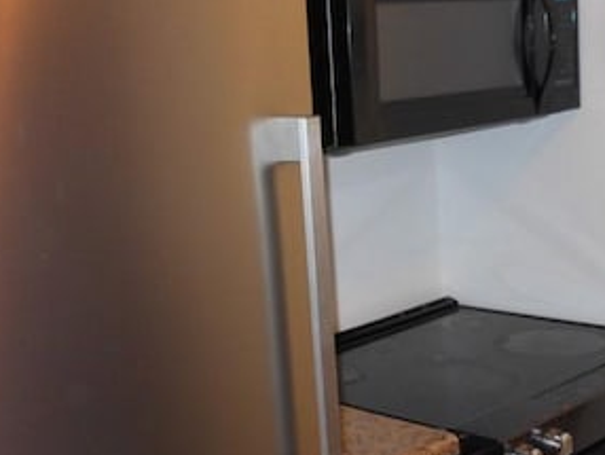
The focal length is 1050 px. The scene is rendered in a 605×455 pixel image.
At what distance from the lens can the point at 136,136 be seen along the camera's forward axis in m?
1.14

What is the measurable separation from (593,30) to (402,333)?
800 mm

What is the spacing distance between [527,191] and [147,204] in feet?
4.98

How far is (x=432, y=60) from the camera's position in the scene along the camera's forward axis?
6.42 feet

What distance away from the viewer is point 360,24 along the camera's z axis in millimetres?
1786

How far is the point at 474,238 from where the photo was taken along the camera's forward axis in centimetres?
263

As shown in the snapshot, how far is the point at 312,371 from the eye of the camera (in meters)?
1.36

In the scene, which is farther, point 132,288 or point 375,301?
point 375,301

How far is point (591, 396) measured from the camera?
6.42ft

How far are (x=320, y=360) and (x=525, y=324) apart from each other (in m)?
1.23

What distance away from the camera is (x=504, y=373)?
7.01 feet

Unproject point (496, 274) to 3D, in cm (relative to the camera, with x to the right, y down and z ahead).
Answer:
(47, 11, 260)

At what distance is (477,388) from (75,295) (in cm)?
114

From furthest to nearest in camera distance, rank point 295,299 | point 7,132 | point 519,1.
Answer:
1. point 519,1
2. point 295,299
3. point 7,132

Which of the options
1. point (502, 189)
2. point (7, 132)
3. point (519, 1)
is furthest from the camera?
point (502, 189)

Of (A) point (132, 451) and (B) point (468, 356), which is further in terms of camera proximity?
(B) point (468, 356)

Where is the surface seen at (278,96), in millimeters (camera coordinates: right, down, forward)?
(-31, -164, 1310)

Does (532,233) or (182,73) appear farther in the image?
(532,233)

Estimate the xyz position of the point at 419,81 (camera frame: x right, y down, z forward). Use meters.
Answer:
(0.21, -0.27, 1.94)

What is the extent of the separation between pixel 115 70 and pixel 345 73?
0.73m

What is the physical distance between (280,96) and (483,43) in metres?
0.87

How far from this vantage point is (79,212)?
3.60ft

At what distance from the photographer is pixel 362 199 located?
245 centimetres
